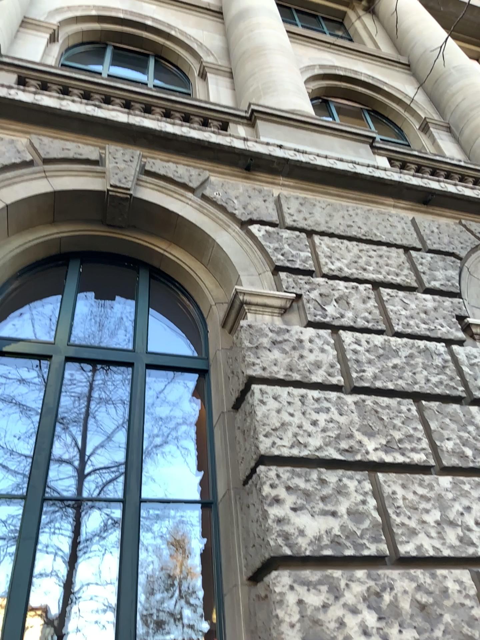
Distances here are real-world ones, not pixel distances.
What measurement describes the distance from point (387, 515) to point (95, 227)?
2840 mm

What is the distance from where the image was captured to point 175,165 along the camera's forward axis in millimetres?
4504

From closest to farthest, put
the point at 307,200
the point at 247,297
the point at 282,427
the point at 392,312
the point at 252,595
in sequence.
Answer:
the point at 252,595, the point at 282,427, the point at 247,297, the point at 392,312, the point at 307,200

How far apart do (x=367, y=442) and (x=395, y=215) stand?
2.54 metres

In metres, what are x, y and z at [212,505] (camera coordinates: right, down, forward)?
(-0.16, 1.19, 3.30)

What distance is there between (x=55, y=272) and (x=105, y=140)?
3.81 ft

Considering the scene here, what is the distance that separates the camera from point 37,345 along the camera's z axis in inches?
143

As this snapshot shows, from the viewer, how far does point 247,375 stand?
3.20 meters

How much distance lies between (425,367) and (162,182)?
8.08 ft

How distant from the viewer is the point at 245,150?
4.71 metres

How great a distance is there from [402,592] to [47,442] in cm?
211

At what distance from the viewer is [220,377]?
145 inches

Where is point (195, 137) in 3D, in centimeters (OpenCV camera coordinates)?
(-38, -153, 463)

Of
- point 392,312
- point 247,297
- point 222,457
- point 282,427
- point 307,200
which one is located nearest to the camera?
point 282,427

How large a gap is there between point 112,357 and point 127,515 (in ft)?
3.75

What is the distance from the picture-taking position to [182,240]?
4227 mm

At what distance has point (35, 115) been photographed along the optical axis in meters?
4.20

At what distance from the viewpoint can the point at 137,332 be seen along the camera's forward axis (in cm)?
393

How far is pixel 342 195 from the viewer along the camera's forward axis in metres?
4.85

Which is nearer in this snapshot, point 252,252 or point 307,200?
point 252,252

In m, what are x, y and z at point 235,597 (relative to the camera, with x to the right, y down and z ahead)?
(-0.02, 1.48, 2.77)

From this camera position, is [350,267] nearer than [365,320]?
No

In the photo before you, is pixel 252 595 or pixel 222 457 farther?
pixel 222 457
